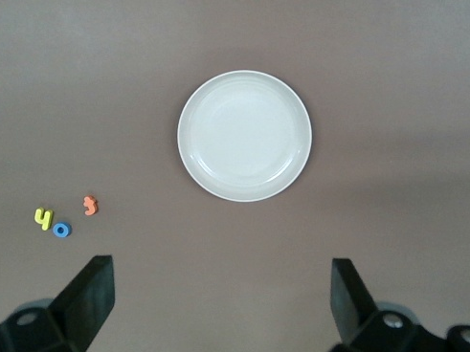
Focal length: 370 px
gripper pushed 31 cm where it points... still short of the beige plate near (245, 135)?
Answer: Yes.
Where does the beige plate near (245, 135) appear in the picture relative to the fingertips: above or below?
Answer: Above.
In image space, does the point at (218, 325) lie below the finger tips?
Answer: Yes.
